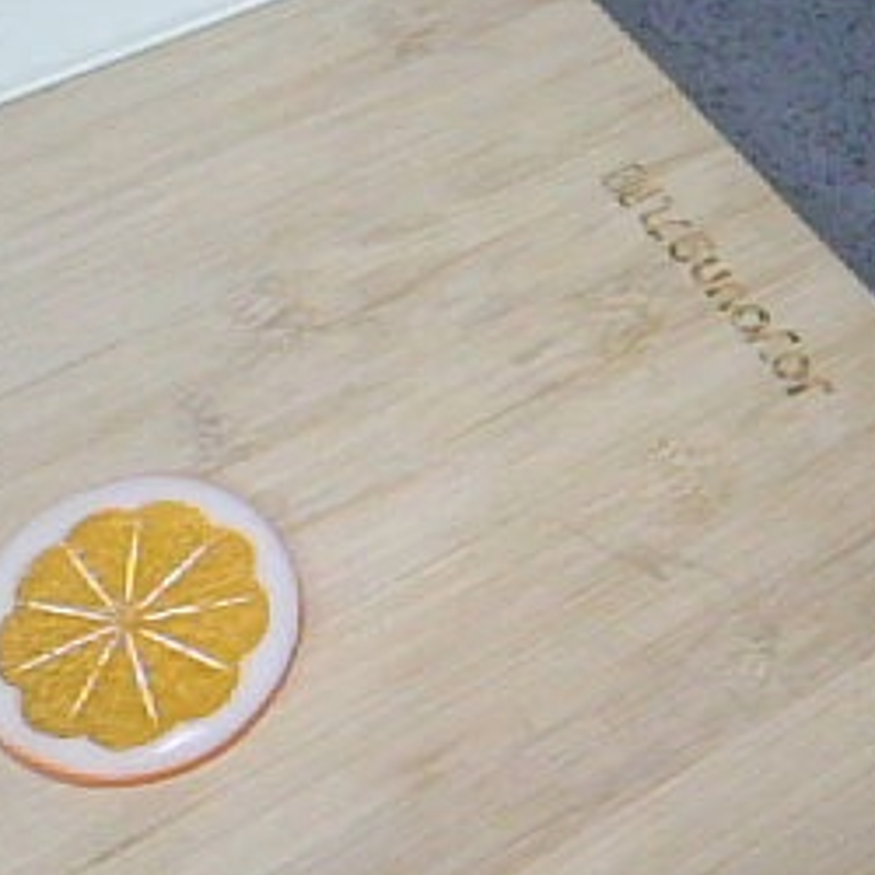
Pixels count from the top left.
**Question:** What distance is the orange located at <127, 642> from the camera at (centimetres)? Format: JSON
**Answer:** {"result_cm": 29.7}

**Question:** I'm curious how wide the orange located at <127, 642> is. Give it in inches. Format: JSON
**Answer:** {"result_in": 2.3}

